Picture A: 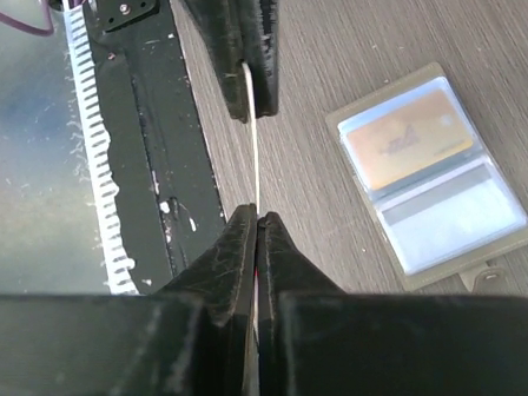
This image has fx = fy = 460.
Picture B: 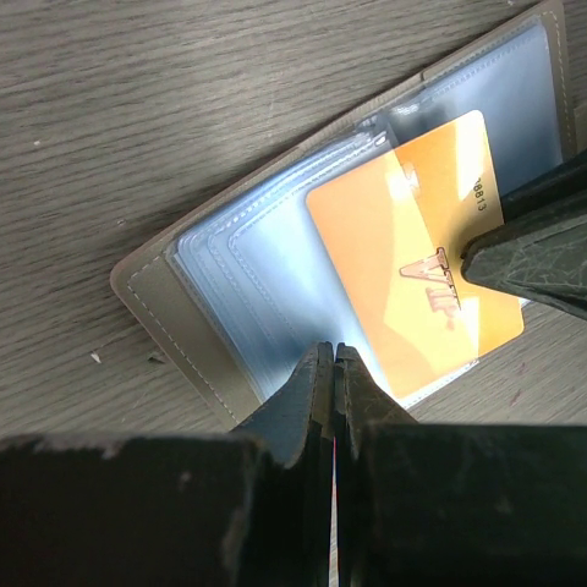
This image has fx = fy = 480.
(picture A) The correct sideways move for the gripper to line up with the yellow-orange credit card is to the right.
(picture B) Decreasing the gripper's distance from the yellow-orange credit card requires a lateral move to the right.
